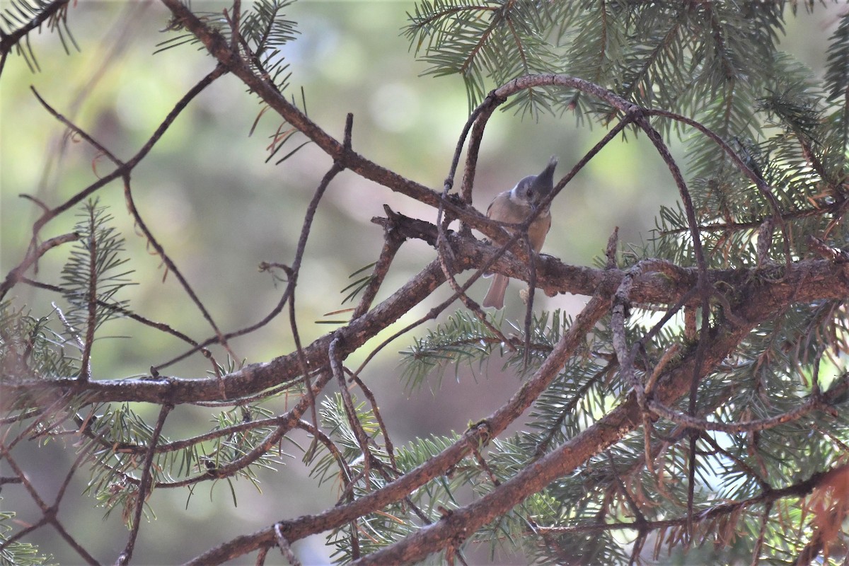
What does the small bird located at (x=518, y=214) measure across? (in centimetres)
Answer: 4.9
